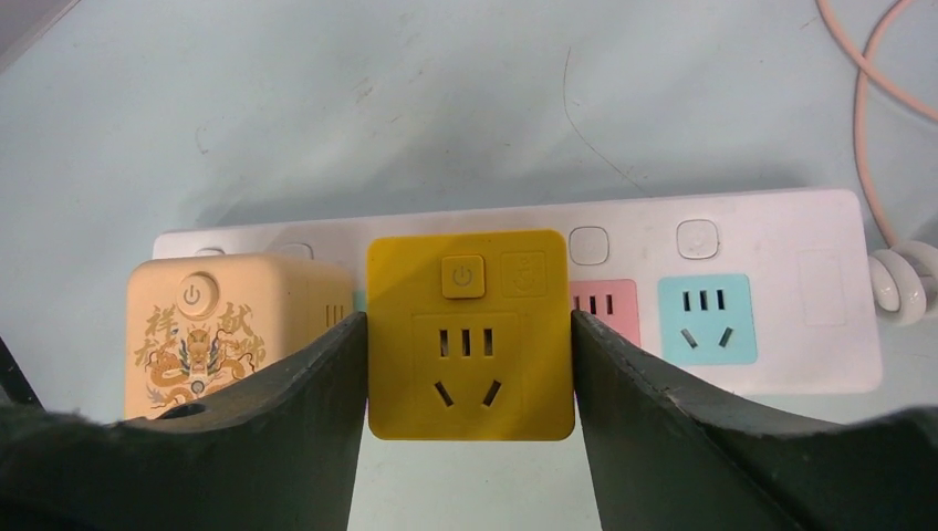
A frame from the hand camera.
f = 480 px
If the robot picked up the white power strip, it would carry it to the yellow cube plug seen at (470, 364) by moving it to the left in the frame.
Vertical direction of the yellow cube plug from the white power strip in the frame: down
